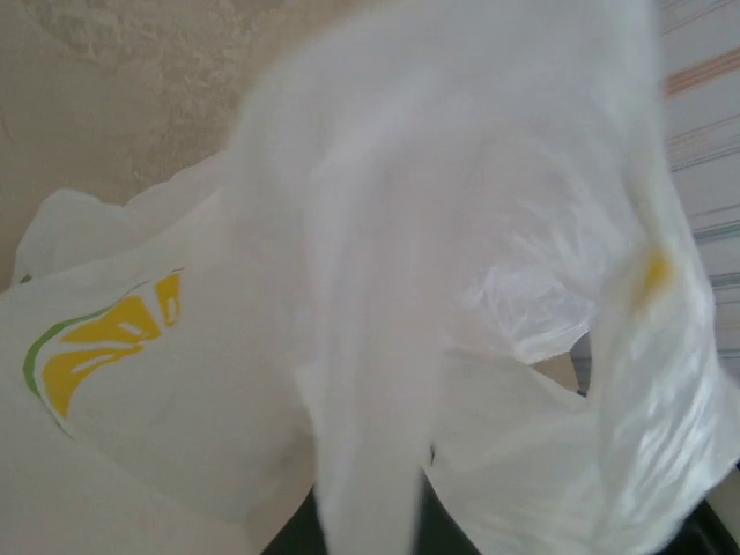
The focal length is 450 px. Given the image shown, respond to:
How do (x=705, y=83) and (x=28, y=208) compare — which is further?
(x=705, y=83)

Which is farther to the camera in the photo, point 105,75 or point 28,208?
point 105,75

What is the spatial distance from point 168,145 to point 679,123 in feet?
2.253

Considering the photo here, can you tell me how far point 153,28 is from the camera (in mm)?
341

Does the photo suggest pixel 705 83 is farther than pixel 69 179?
Yes

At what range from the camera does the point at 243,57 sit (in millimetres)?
397

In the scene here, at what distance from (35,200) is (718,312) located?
842 millimetres

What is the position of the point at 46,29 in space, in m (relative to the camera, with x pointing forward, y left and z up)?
(0.288, 0.206, 0.158)

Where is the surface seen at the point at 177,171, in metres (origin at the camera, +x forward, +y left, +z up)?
(0.333, 0.139, 0.076)

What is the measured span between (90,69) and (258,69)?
144 millimetres

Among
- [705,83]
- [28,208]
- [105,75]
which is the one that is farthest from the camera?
[705,83]

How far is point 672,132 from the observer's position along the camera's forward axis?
2.139ft

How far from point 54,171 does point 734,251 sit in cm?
81.2

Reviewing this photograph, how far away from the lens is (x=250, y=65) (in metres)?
0.400

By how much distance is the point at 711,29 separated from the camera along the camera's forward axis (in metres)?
0.599

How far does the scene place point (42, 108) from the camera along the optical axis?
0.278m

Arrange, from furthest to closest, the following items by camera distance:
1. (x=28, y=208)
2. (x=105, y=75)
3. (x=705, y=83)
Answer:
(x=705, y=83) → (x=105, y=75) → (x=28, y=208)

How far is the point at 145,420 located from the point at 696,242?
0.766 m

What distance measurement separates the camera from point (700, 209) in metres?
0.655

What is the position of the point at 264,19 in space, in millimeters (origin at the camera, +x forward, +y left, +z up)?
(422, 95, 241)

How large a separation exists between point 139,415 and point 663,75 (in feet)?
2.545

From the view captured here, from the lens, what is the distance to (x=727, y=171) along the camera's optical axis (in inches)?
24.58

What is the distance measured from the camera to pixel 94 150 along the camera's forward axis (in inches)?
11.62
